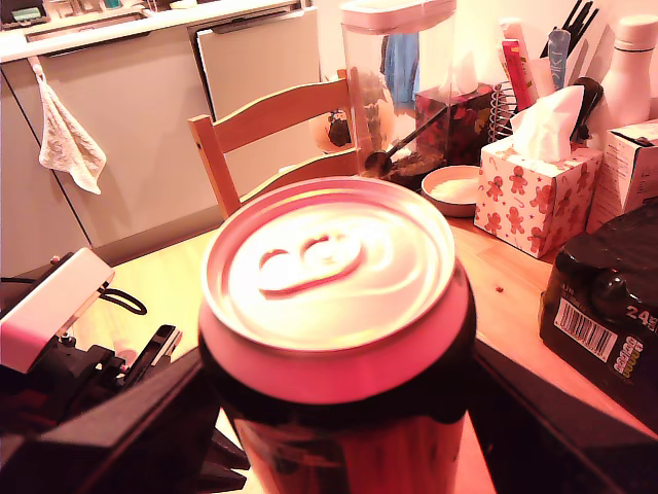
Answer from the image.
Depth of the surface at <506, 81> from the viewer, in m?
0.761 m.
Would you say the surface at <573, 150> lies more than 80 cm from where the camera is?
No.
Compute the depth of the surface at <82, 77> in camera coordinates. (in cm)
151.6 cm.
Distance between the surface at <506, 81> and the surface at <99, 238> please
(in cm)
163.4 cm.
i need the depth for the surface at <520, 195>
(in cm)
59.5 cm.
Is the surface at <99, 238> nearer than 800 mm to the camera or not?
No.
